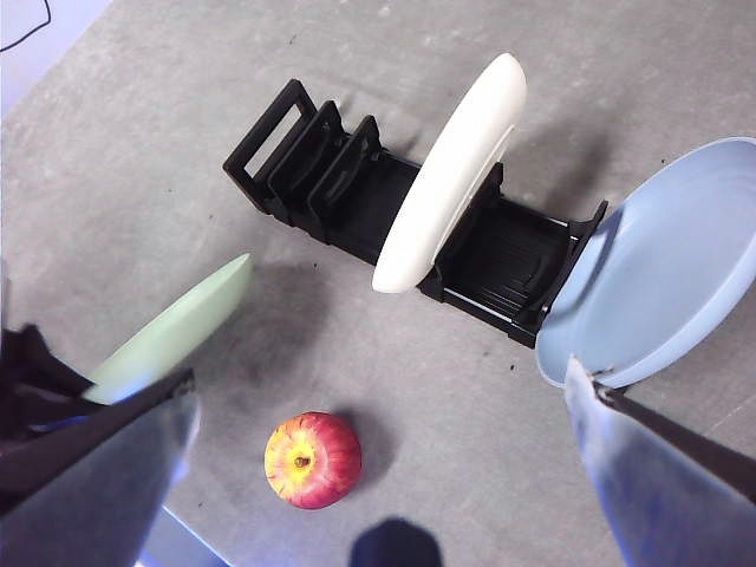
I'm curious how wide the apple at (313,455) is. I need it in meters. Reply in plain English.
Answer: The real width of the apple at (313,455) is roughly 0.072 m.
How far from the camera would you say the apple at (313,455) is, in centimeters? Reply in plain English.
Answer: Measured from the camera, the apple at (313,455) is 39.3 cm away.
